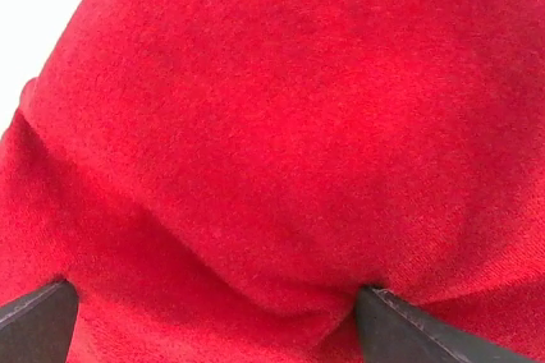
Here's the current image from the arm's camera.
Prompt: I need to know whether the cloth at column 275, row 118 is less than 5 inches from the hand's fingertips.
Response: yes

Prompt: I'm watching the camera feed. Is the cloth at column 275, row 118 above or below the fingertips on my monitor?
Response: above

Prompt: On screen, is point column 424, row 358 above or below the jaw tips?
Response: below

